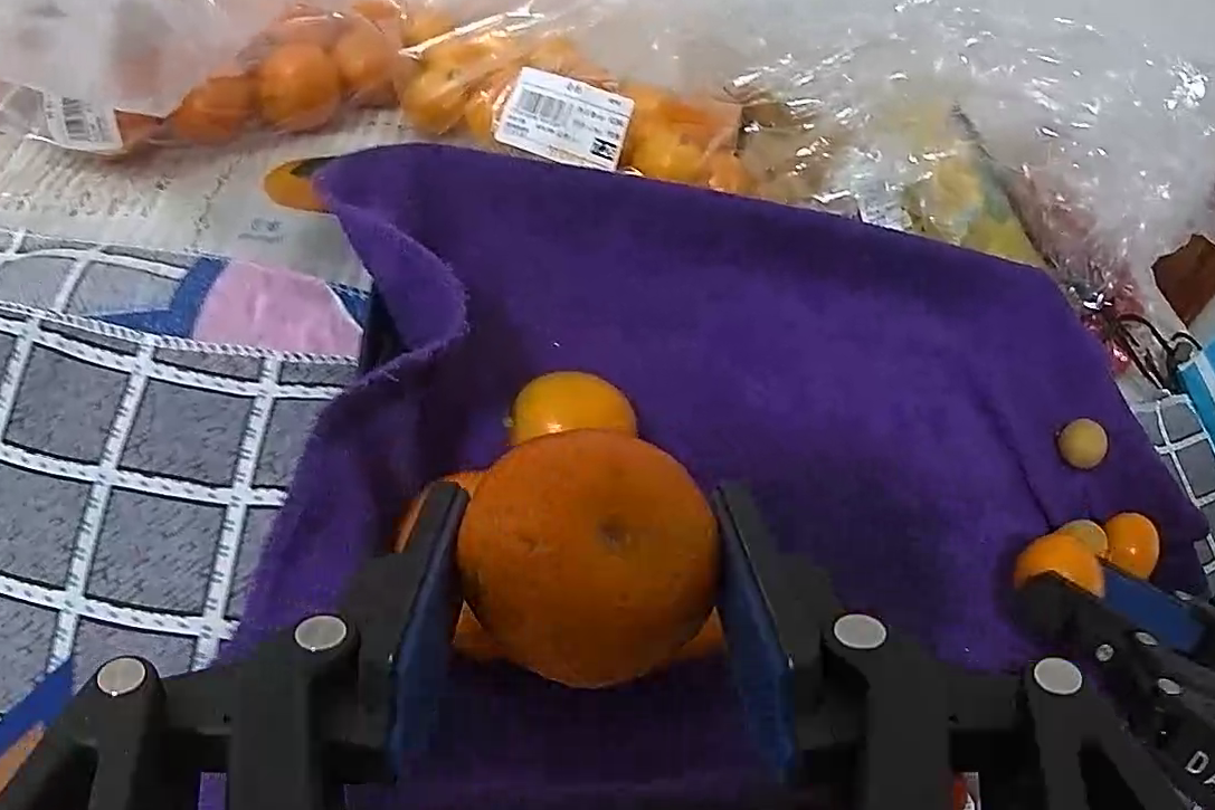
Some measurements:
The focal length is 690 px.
**Question:** If the robot picked up the purple towel near 822,313, which horizontal direction would it need to carry it to reach the mandarin?
**Answer:** left

**Question:** In the wrist camera's frame, what's the left/right, up/down and forward/back translation from the large orange near 586,552 to the purple towel near 822,313? [cm] Count right and up and forward as positive.
**Answer:** [10, 4, 19]

**Question:** Against the mandarin as a reference, what is the depth of the purple towel near 822,313 relative to the camera? Answer farther or closer.
**Answer:** farther

